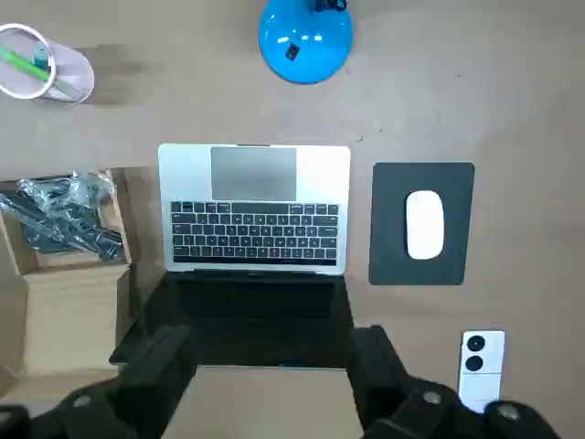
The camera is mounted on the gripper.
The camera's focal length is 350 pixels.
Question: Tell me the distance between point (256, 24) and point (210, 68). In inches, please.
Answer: roughly 3.7 in

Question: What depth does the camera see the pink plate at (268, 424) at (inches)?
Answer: I don't see a pink plate.

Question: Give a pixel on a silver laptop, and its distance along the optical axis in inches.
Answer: (255, 210), 22.8 in

